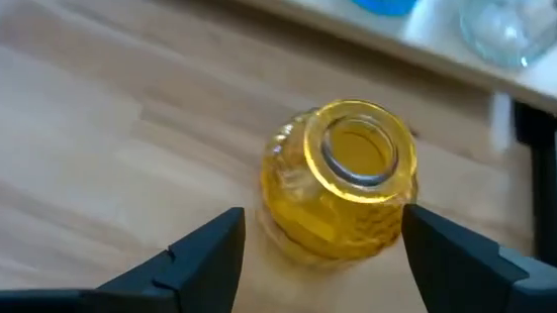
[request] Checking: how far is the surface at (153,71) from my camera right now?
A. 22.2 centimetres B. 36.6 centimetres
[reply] A
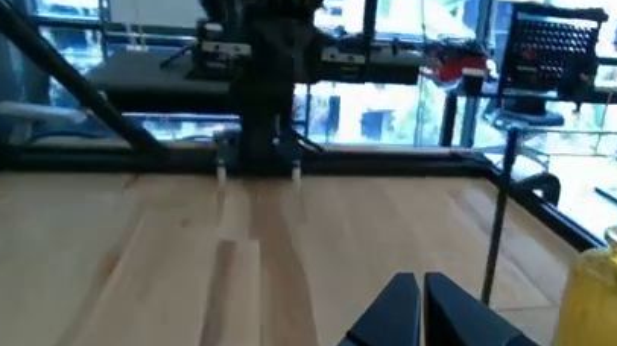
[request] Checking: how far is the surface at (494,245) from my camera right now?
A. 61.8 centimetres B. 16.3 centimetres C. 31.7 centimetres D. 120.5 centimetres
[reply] C
